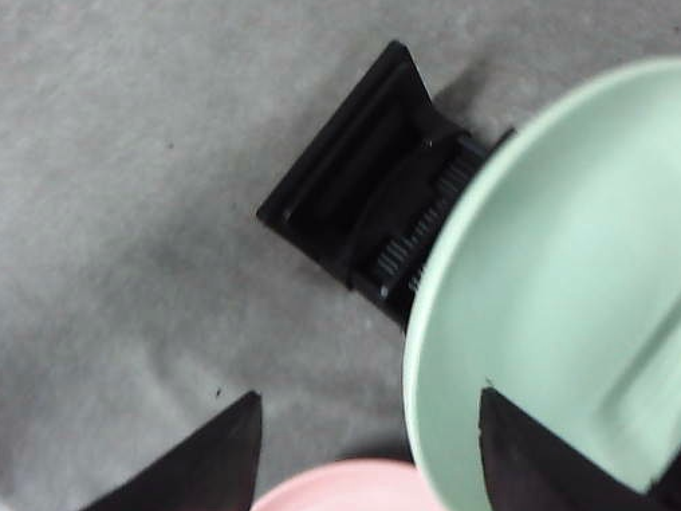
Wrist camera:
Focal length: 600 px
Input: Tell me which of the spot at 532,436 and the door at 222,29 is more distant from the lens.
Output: no door in view
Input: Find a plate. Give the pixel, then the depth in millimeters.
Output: 597,279, 252 millimetres
